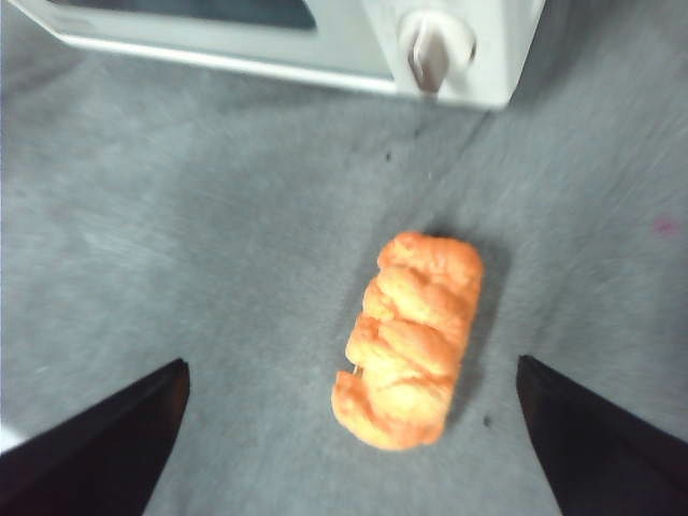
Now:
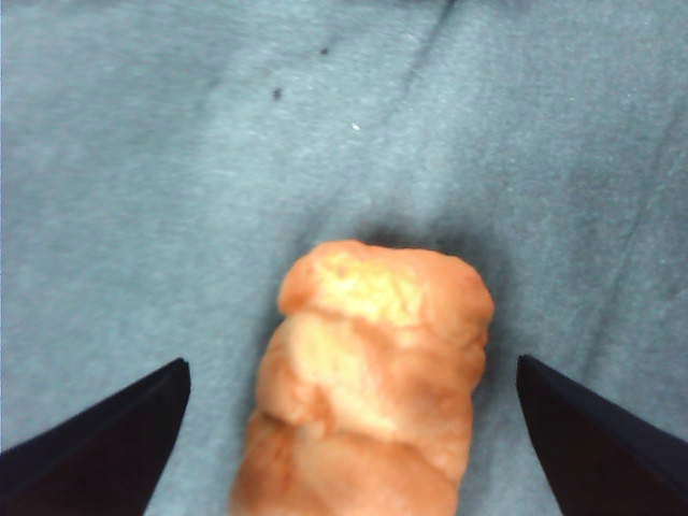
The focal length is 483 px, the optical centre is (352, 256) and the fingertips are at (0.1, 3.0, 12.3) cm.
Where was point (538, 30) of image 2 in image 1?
[542, 126]
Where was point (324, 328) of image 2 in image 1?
[396, 270]
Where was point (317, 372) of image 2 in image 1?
[392, 290]
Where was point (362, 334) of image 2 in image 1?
[414, 275]
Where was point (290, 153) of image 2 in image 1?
[392, 188]
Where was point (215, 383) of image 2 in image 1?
[341, 308]
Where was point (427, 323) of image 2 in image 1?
[446, 272]
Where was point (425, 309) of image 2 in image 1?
[446, 265]
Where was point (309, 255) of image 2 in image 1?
[393, 239]
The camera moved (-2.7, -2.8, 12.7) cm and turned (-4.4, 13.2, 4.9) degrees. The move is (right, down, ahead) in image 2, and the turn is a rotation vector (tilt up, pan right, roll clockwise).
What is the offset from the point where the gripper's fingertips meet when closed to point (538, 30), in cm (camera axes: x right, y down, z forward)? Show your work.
In image 1: (542, 126)
Lens distortion: small
With the camera's turn undone = (542, 126) rotated by (4.4, -13.2, -4.9) degrees = (413, 83)
Shift in x = 413 − 538 = -125 px
Pixels from centre = 413 − 352 = 61 px
Depth = (focal length × move right − pixels from centre × move ahead) ÷ shift = (483 × (-2.7) − 61 × 12.7) ÷ (-125) = (-1304.1 − 774.7) ÷ (-125) = -2078.8 ÷ (-125) = 16.6 cm
Right of the camera = (x − centre x) × depth ÷ focal length = (538 − 352) × 16.6 ÷ 483 = 6.4 cm
Down from the camera = (y − centre y) × depth ÷ focal length = (30 − 256) × 16.6 ÷ 483 = -7.8 cm
Offset = (right, down, depth) − fingertips = (6.4, -7.8, 16.6) − (0.1, 3.0, 12.3) = (6.3, -10.8, 4.3) cm
Between the fingers? no
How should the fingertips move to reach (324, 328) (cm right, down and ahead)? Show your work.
In image 1: (396, 270)
Lens distortion: small
With the camera's turn undone = (396, 270) rotated by (4.4, -13.2, -4.9) degrees = (284, 234)
Shift in y = 234 − 328 = -94 px
Pixels from centre = 234 − 256 = -22 px
Depth = (focal length × move down − pixels from centre × move ahead) ÷ shift = (483 × (-2.8) − (-22) × 12.7) ÷ (-94) = (-1352.4 − (-279.4)) ÷ (-94) = -1073 ÷ (-94) = 11.4 cm
Right of the camera = (x − centre x) × depth ÷ focal length = (324 − 352) × 11.4 ÷ 483 = -0.7 cm
Down from the camera = (y − centre y) × depth ÷ focal length = (328 − 256) × 11.4 ÷ 483 = 1.7 cm
Offset = (right, down, depth) − fingertips = (-0.7, 1.7, 11.4) − (0.1, 3.0, 12.3) = (-0.8, -1.3, -0.9) cm
Between the fingers? maybe
